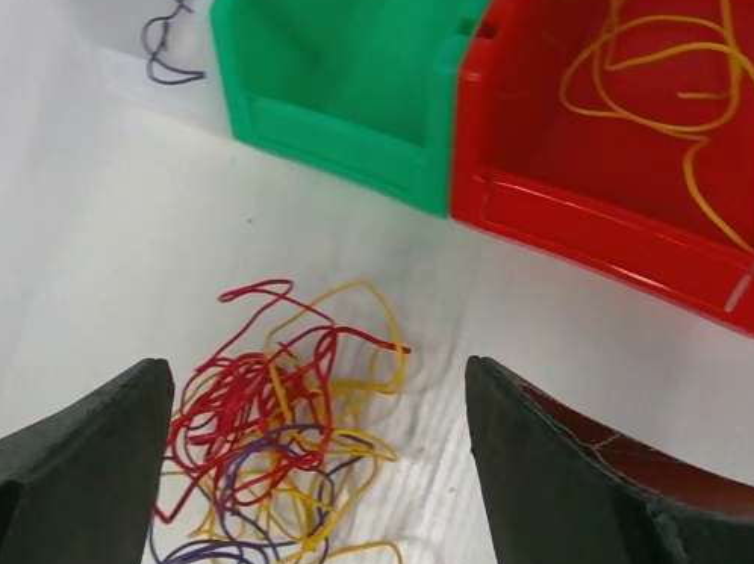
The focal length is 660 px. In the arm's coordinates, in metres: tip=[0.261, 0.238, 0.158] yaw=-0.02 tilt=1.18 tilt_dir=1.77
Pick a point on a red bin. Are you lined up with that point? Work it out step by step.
Red bin: at (606, 233)
Spot straight below the gripper: (479, 408)
Gap right in the image ≈ 0.059 m
Gap up in the image ≈ 0.055 m
Image right, in the arm's axes = (cos(yaw), sin(yaw)) = (cos(-0.02), sin(-0.02)) = (1.000, -0.020)
Image up, in the arm's axes = (-sin(yaw), cos(yaw)) = (0.020, 1.000)
Move = gap right × image right + gap up × image up = 0.059 × (1.000, -0.020) + 0.055 × (0.020, 1.000) = (0.060, 0.054) m
New position = tip + move = (0.261, 0.238) + (0.060, 0.054) = (0.321, 0.292) m
Distance to move = √(0.060² + 0.054²) = 0.081 m
Lined up (within 0.02 m)? 0.081 ≥ 0.02, so no
